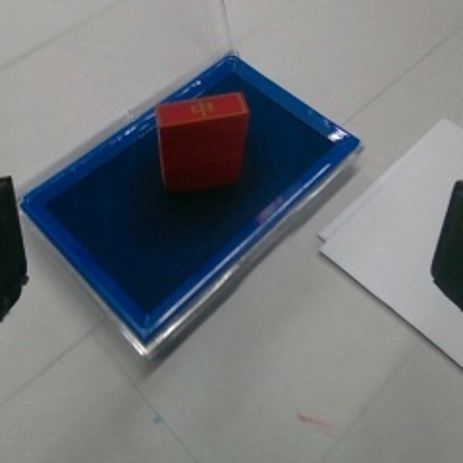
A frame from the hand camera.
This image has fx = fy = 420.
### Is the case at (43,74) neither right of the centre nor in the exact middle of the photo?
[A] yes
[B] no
A

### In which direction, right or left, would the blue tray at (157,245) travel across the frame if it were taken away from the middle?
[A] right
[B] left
B

